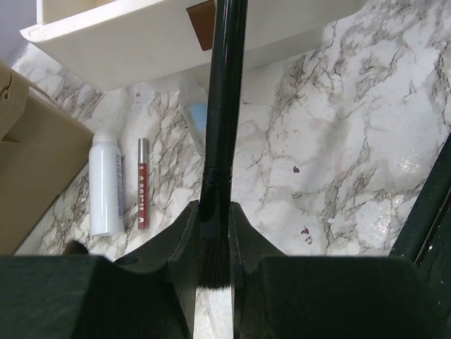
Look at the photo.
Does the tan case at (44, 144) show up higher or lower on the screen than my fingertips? Higher
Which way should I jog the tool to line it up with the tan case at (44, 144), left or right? Left
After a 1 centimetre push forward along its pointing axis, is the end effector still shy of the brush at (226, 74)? Yes
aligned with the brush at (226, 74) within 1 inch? No
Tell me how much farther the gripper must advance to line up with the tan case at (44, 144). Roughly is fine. About 17 centimetres
